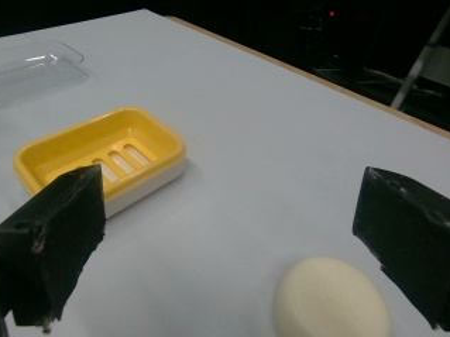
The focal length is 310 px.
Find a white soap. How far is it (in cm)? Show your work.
Location: (329, 303)
Edge pixels: (275, 296), (381, 296)
Size in the image = 381 - 275 = 106 px
Real size: about 6.4 cm
Distance = focal length * real size / size in the image = 310 * 6.4 / 106 = 18.7 cm
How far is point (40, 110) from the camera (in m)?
0.363
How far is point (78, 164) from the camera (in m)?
0.287
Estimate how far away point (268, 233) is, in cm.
26.0
